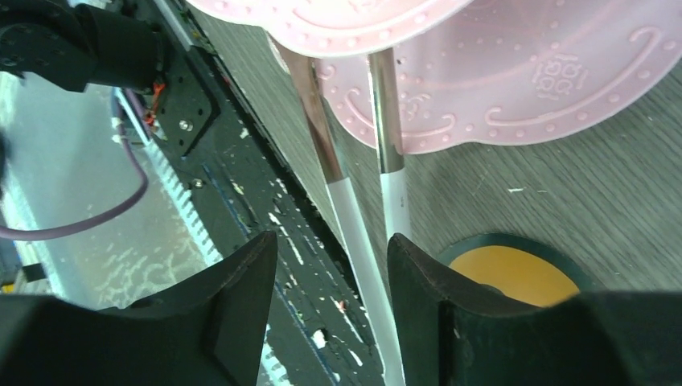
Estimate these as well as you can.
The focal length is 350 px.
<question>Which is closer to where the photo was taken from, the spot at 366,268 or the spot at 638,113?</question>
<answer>The spot at 638,113.</answer>
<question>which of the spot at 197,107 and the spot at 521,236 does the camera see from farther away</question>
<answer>The spot at 197,107.</answer>
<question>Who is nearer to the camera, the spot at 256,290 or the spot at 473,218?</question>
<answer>The spot at 256,290.</answer>
